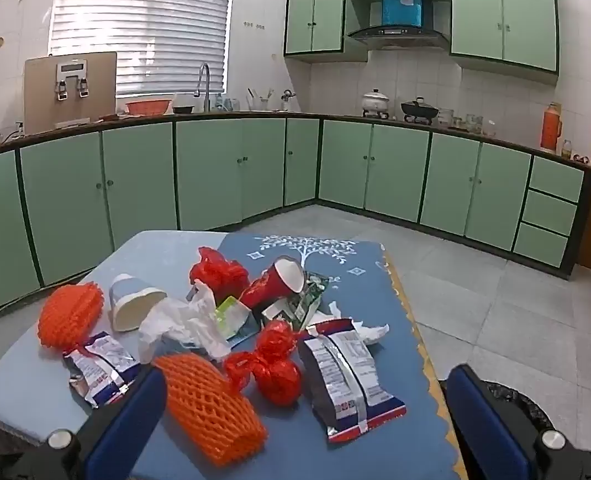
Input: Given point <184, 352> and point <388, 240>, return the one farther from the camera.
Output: Point <388, 240>
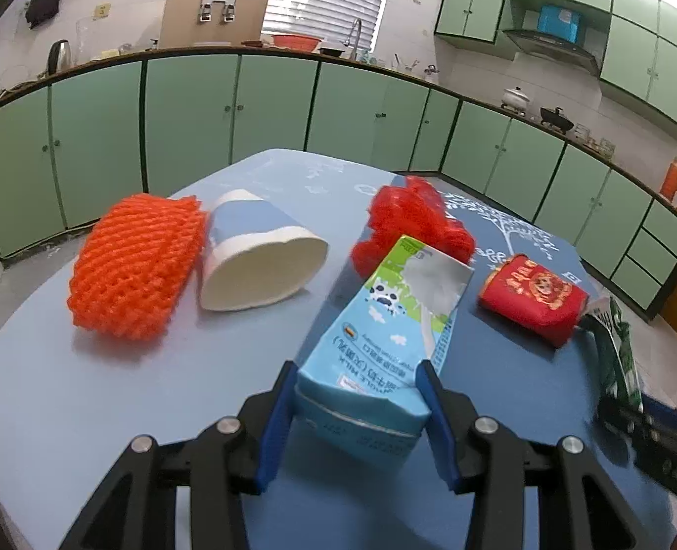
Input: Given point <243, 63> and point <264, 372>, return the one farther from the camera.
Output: Point <243, 63>
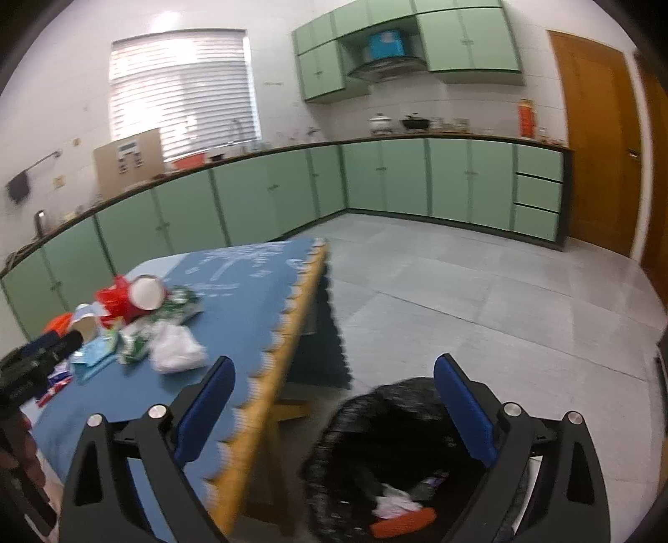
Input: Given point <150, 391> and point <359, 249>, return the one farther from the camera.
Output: Point <359, 249>
